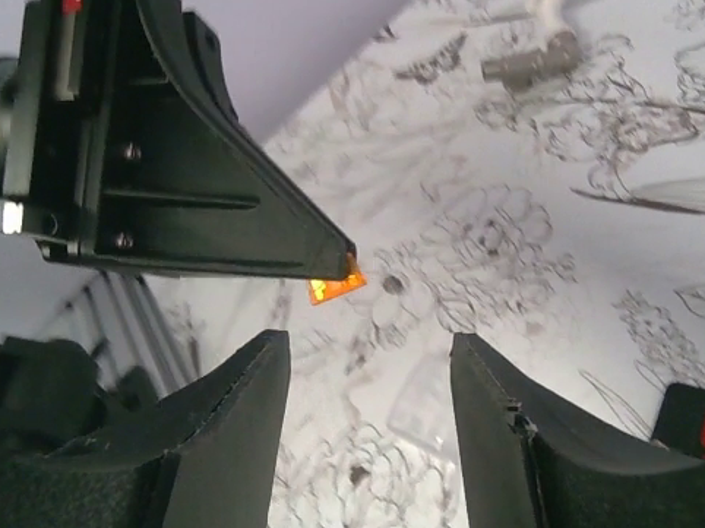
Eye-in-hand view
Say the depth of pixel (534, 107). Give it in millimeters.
About 499 millimeters from the camera.
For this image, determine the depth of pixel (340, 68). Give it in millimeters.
I'd estimate 748 millimeters.
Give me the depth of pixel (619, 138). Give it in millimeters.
Roughly 431 millimeters from the viewpoint.
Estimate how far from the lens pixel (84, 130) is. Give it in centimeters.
The depth is 18.9 centimeters.
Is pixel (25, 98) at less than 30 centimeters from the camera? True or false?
True
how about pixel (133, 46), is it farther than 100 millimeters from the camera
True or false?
True
